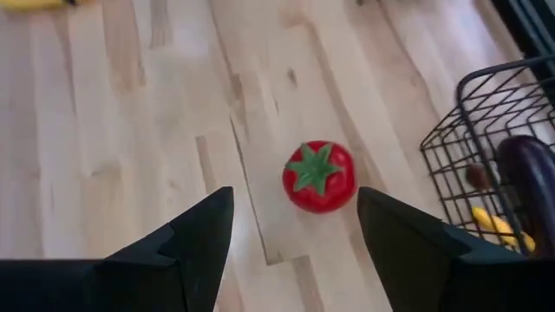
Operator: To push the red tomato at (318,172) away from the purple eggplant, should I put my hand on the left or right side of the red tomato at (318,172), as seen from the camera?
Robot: right
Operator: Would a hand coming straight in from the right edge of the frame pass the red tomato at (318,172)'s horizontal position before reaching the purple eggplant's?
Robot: no
